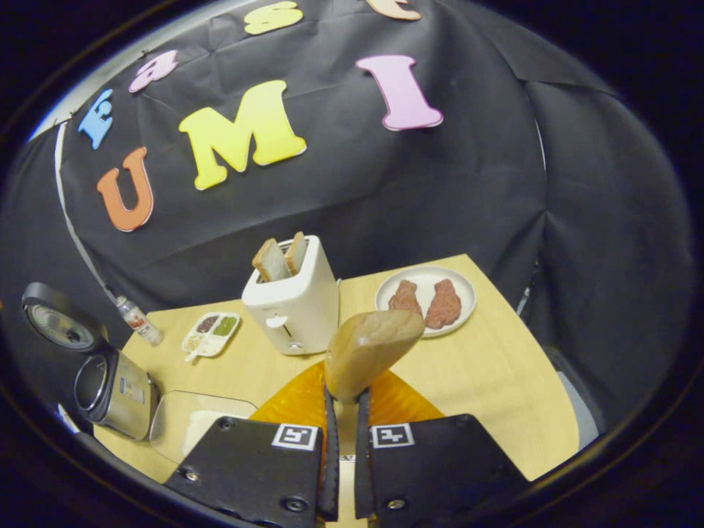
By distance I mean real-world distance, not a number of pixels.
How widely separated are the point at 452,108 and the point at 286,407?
79.4 cm

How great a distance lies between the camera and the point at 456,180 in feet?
2.030

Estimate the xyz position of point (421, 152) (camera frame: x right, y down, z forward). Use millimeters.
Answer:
(200, -356, 580)

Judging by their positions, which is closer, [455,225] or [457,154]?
[457,154]

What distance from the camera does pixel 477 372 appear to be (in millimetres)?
287

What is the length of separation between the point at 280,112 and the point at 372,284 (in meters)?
0.591

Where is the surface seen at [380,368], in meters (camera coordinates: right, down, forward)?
(0.012, 0.048, 0.087)

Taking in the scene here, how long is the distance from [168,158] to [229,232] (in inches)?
14.71

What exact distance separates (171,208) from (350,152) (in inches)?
23.63

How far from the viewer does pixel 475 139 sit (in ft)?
1.791

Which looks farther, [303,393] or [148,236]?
[148,236]

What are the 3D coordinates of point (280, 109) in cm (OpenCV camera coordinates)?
(-19.1, -49.2, 50.1)

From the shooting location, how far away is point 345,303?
0.521 m

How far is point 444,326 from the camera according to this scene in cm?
38.4

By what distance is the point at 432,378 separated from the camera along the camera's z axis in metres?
0.305

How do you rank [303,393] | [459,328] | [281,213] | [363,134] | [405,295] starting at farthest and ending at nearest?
1. [281,213]
2. [363,134]
3. [405,295]
4. [459,328]
5. [303,393]

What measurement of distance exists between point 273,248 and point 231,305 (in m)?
0.314

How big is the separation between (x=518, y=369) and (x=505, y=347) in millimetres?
54

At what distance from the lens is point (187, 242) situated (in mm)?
646

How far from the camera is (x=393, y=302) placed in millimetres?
469

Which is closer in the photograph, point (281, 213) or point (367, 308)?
point (367, 308)

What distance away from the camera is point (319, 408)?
85 millimetres

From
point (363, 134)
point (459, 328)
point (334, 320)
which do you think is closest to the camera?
point (459, 328)
